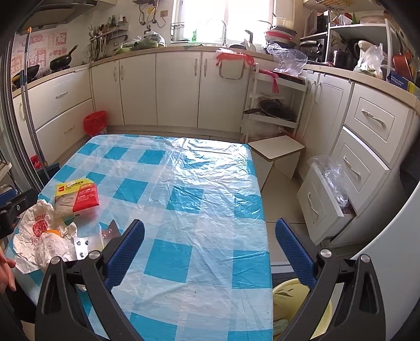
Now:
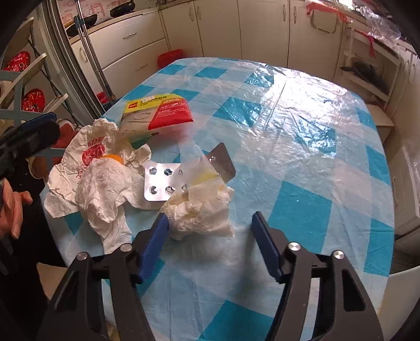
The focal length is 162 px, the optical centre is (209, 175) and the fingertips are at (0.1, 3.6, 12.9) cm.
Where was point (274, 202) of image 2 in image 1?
[149, 253]
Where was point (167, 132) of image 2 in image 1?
[85, 213]
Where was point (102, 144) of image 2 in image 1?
[45, 220]
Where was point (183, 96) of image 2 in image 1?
[94, 180]
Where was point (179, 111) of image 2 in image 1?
[91, 196]
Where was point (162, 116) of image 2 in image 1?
[80, 201]
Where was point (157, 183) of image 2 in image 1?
[82, 251]
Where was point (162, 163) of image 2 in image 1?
[83, 237]
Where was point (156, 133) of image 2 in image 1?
[78, 214]
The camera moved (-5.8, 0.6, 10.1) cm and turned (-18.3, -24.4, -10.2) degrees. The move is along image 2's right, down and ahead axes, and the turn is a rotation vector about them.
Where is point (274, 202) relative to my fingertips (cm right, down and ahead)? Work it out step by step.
In image 1: (149, 253)
Lens distortion: too large to triangulate
Depth: about 13.1 cm
Right of the camera: about 5.6 cm
Down from the camera: about 2.3 cm
Offset = (right, down, depth) - fingertips = (5.6, 2.3, 13.1) - (0.1, 3.6, 12.9) = (5.5, -1.3, 0.2) cm
Between the fingers? no
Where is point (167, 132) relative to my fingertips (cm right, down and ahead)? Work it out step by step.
In image 1: (85, 213)
Lens distortion: too large to triangulate
Depth: about 18.3 cm
Right of the camera: about -5.0 cm
Down from the camera: about -5.2 cm
Offset = (right, down, depth) - fingertips = (-5.0, -5.2, 18.3) - (0.1, 3.6, 12.9) = (-5.1, -8.8, 5.4) cm
Between the fingers? no
